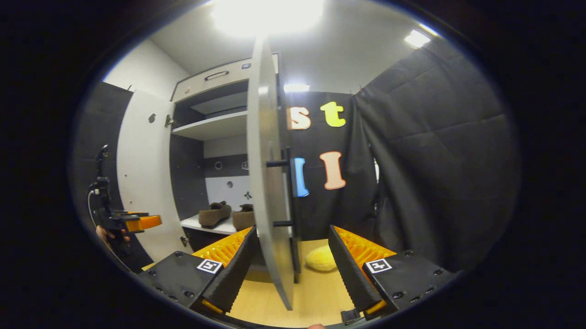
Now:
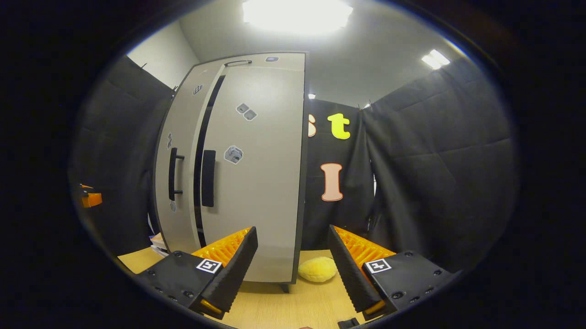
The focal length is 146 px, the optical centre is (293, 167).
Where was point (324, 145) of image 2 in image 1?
[320, 134]
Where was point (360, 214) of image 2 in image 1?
[366, 199]
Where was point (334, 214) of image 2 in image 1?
[340, 201]
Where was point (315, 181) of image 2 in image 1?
[316, 171]
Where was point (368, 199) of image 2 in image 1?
[372, 184]
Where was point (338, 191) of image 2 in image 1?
[340, 178]
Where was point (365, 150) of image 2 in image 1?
[362, 134]
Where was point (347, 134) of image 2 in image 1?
[342, 121]
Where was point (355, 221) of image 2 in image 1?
[361, 207]
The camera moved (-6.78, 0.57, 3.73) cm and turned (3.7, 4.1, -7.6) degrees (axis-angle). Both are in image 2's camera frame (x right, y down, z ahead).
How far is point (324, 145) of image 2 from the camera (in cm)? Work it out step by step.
Match in image 1: (320, 134)
Lens distortion: too large to triangulate
Depth by eye ≈ 106.9 cm
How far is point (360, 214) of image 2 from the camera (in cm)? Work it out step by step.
Match in image 1: (366, 199)
Lens distortion: too large to triangulate
Depth by eye ≈ 95.5 cm
